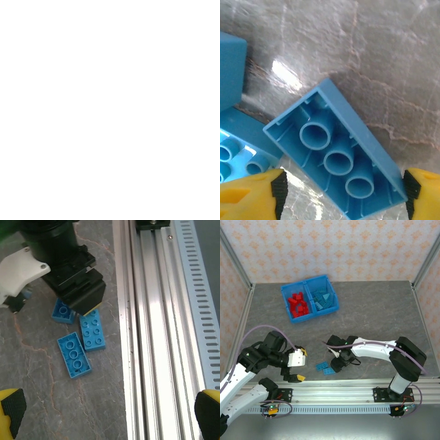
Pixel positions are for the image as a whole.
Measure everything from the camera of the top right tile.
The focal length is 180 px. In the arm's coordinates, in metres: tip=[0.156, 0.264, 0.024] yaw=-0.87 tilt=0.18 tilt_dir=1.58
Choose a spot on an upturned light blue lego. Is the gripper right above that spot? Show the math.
Upturned light blue lego: pixel (342, 160)
Where the gripper would land: (344, 175)
Offset right in the image ≈ 0.000 m
Offset up in the image ≈ 0.014 m
Image right, in the arm's axes = (cos(yaw), sin(yaw)) = (cos(-0.87), sin(-0.87)) = (0.645, -0.764)
Image up, in the arm's axes = (-sin(yaw), cos(yaw)) = (0.764, 0.645)
Move = offset right × image right + offset up × image up = 0.000 × (0.645, -0.764) + 0.014 × (0.764, 0.645) = (0.011, 0.009) m
New position = tip + move = (0.156, 0.264) + (0.011, 0.009) = (0.167, 0.273) m
Distance to move = √(0.011² + 0.009²) = 0.014 m
Lined up (within 0.02 m)? 0.014 < 0.02, so yes
